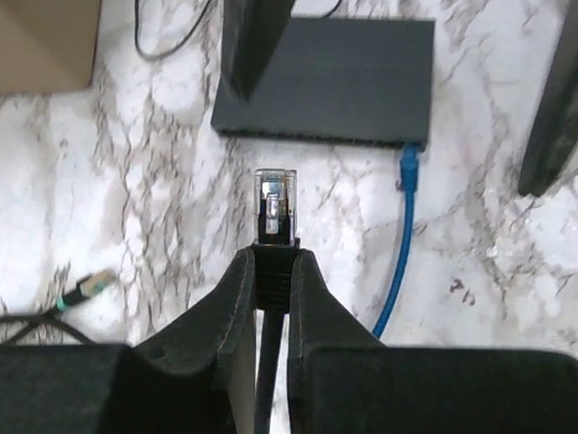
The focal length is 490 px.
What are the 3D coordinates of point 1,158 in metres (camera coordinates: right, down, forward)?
(-0.241, -0.050, 0.408)

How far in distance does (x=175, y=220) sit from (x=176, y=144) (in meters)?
0.063

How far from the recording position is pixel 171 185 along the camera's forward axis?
1.240ft

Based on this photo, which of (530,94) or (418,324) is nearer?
(418,324)

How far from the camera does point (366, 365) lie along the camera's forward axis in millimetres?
34

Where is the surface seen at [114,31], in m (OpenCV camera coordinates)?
(-0.155, -0.165, 0.428)

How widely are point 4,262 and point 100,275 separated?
0.299 feet

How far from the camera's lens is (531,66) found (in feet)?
1.184

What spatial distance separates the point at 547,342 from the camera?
0.308 meters

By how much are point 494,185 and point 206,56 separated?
0.829 ft

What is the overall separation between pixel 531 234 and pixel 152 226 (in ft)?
0.896

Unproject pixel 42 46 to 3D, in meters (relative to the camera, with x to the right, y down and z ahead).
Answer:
(-0.177, -0.122, 0.346)

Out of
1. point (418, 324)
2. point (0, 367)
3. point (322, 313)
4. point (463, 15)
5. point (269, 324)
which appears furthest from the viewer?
point (463, 15)

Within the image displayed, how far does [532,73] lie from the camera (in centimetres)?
35.9

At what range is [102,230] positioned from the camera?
37.6 centimetres

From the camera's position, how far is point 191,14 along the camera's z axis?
1.381 ft

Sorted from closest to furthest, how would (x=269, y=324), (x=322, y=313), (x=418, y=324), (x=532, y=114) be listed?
1. (x=322, y=313)
2. (x=269, y=324)
3. (x=418, y=324)
4. (x=532, y=114)

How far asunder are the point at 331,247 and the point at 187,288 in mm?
108

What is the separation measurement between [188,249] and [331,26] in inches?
7.90

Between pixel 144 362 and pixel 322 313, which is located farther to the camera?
pixel 322 313

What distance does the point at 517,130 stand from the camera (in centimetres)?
34.9

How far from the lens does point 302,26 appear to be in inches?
14.60

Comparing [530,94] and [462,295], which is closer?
[462,295]
